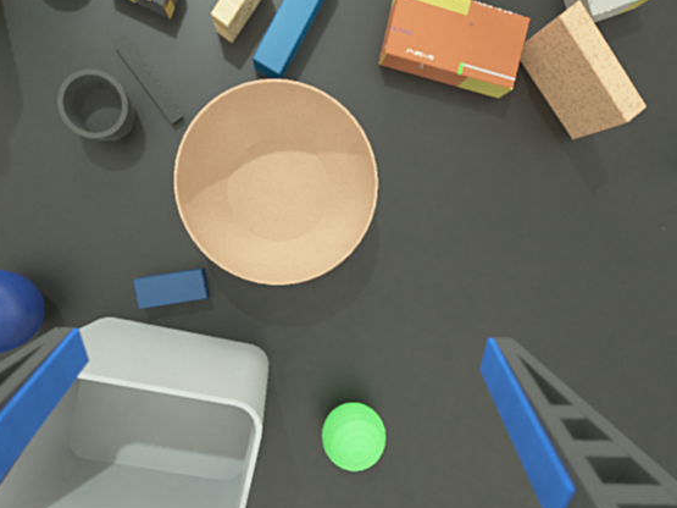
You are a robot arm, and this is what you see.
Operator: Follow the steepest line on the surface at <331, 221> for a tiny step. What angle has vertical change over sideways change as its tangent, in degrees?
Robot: 40
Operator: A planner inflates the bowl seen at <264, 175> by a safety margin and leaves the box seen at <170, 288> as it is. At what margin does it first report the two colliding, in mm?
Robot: 28
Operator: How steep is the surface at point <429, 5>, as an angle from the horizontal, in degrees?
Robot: 0
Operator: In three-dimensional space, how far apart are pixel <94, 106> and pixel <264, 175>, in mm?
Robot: 151
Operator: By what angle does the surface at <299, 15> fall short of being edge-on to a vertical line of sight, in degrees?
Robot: 90
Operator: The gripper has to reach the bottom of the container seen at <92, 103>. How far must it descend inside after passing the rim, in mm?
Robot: 24
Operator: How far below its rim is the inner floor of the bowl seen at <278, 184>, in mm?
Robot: 54
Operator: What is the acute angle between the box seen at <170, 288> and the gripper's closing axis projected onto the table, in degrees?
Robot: 10
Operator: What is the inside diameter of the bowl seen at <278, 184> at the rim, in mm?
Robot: 153
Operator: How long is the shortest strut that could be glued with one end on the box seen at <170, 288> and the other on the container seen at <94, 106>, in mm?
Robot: 117
